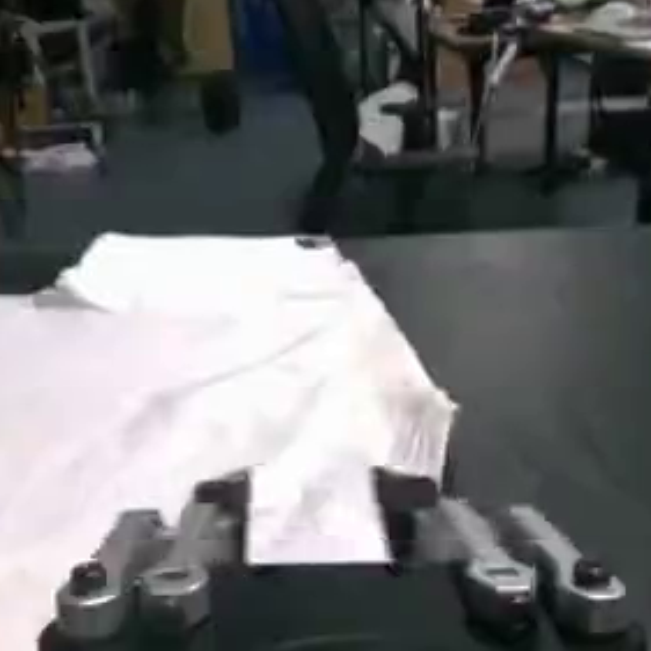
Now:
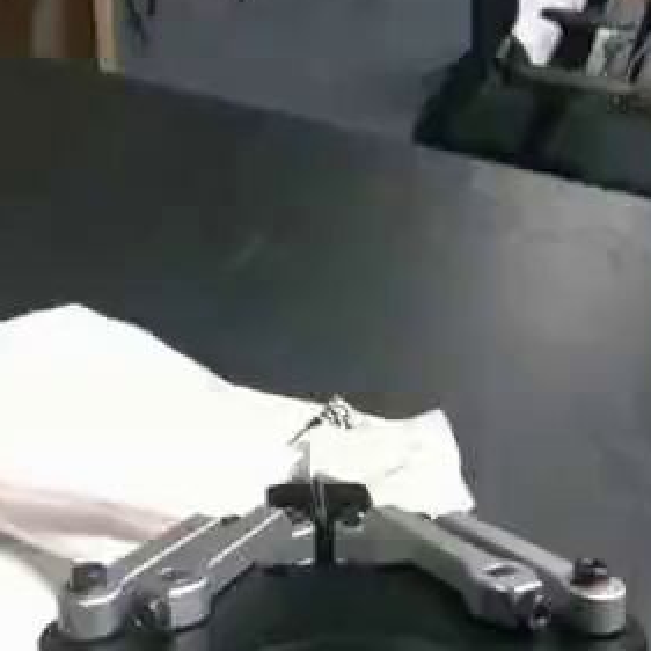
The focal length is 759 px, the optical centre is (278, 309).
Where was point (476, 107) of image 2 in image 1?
[345, 208]
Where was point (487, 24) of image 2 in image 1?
[334, 134]
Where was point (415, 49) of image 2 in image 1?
[281, 177]
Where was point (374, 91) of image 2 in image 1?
[253, 223]
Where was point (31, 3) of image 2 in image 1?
out of view
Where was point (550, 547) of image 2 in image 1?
hidden
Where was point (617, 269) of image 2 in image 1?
[500, 298]
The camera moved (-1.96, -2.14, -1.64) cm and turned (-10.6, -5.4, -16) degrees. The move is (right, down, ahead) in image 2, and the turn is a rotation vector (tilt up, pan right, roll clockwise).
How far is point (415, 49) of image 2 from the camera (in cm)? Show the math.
In image 1: (281, 177)
Lens distortion: small
Without the rotation = (281, 177) rotated by (10.6, 5.4, 16) degrees = (413, 43)
Parallax in y = 43 - 49 = -6 px, too small to triangulate
Depth by eye ≈ 394.6 cm
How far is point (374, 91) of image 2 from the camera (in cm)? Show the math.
In image 1: (253, 223)
Lens distortion: small
Without the rotation = (253, 223) rotated by (10.6, 5.4, 16) degrees = (370, 84)
Parallax in y = 84 - 91 = -7 px, too small to triangulate
Depth by eye ≈ 332.9 cm
